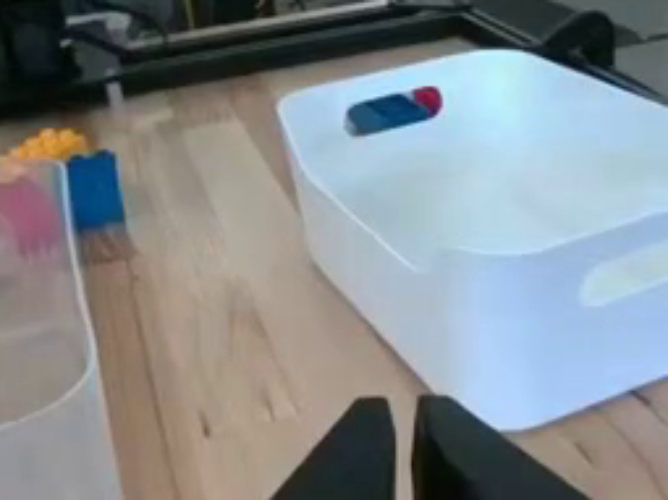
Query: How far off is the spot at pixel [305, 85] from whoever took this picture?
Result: Around 69.4cm
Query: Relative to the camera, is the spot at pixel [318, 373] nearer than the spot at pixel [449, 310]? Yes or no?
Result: No
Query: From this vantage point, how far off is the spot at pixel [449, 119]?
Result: Around 45.9cm
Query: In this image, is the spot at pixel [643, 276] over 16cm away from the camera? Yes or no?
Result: Yes
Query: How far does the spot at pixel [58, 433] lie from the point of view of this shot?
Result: Around 22.0cm
